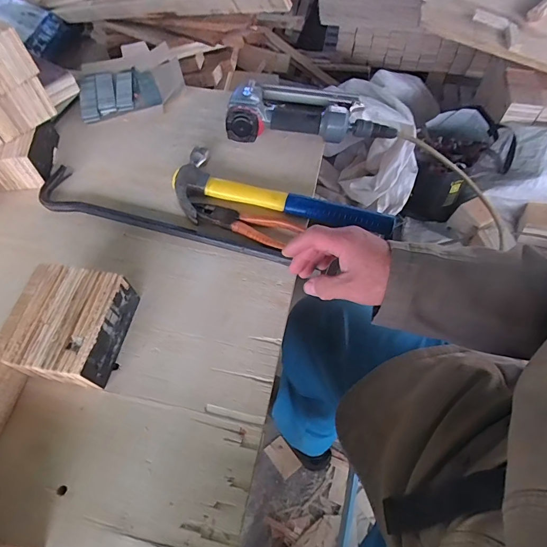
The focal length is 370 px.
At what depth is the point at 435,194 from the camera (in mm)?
1090

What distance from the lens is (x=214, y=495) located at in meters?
0.364

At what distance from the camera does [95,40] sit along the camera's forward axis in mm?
1277

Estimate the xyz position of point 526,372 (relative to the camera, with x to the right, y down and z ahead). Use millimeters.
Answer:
(167, 66, 242)

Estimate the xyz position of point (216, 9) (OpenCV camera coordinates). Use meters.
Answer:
(-0.127, -0.588, 0.823)

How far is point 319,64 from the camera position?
1340 millimetres

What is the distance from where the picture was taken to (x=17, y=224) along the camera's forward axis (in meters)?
0.539

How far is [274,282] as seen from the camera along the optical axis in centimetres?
49.3

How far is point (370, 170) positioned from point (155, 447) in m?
0.945

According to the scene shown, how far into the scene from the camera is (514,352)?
415 mm

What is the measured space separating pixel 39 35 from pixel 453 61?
5.277 feet

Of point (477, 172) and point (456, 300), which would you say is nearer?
point (456, 300)

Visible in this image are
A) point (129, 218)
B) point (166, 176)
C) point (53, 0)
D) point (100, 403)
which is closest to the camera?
point (100, 403)

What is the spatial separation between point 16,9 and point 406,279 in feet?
4.861

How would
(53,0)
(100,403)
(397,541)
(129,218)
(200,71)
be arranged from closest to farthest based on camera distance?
(397,541) → (100,403) → (129,218) → (200,71) → (53,0)

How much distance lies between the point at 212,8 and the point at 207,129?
38.9cm

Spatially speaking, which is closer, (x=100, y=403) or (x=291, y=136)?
(x=100, y=403)

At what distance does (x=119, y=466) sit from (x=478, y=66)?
2.000 meters

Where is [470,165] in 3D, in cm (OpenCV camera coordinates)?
(58.1, -31.9, 108.9)

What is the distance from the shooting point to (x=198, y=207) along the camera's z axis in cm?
53.9

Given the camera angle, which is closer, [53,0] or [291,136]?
[291,136]

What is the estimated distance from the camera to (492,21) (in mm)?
1042

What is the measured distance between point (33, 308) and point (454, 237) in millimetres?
1102
